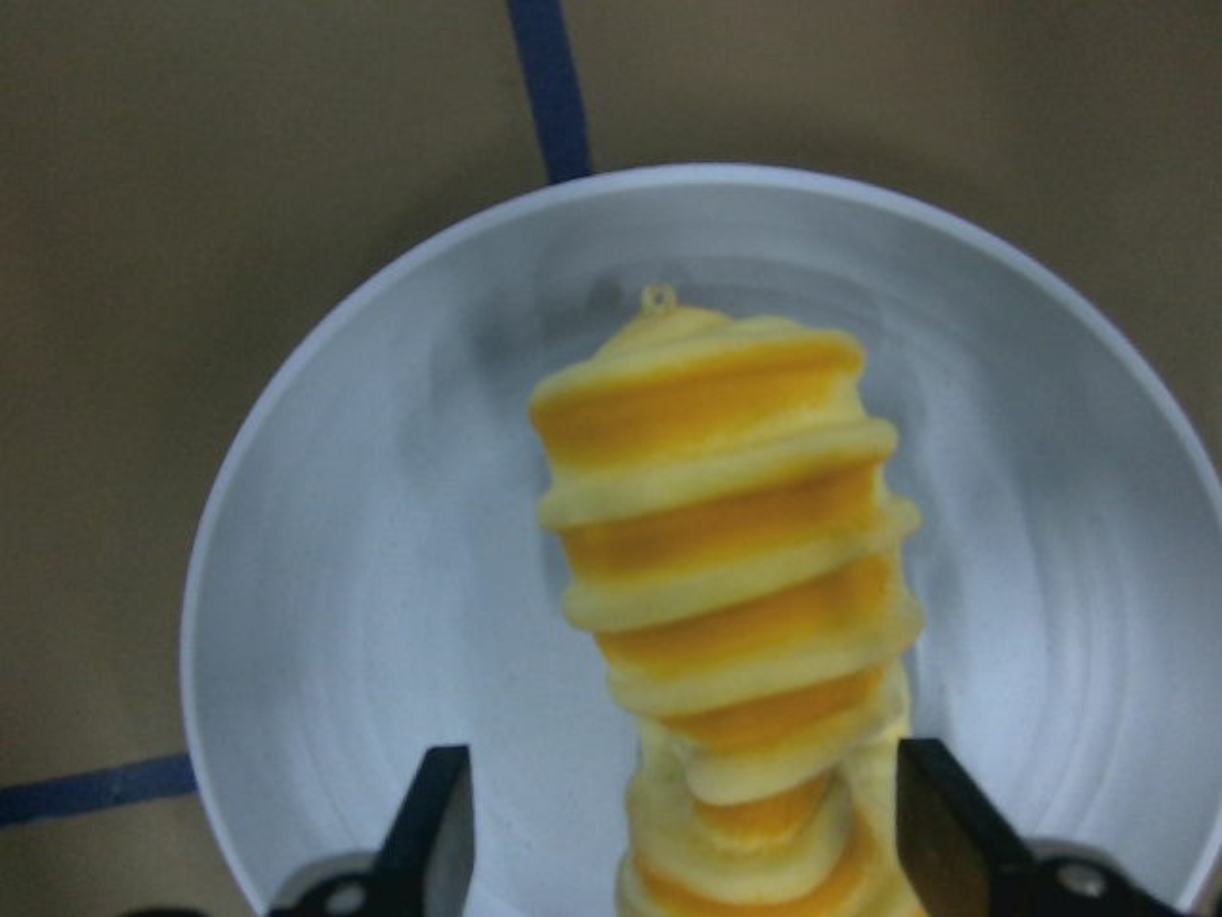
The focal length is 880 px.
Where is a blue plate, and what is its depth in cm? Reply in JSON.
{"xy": [363, 575], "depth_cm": 18.8}
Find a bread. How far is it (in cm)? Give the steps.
Position in the image: (736, 612)
Endpoints: (565, 612), (915, 598)
Apparent size = sqrt((915 - 565)^2 + (612 - 598)^2) = 350 px
True size ≈ 6.1 cm
Depth = focal length * true size / apparent size = 880 * 6.1 / 350 = 15.3 cm
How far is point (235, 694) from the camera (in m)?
0.18
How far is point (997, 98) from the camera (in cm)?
16.6
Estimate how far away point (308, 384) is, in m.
0.16
